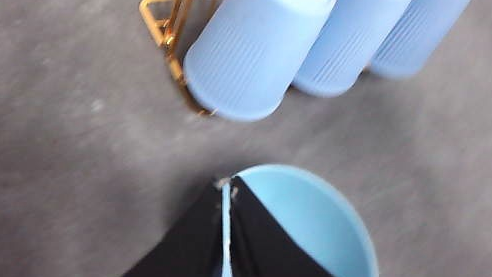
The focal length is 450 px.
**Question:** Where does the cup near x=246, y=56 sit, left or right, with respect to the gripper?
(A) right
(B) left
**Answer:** (A) right

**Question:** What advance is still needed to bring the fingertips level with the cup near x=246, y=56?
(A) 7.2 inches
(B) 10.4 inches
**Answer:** (A) 7.2 inches

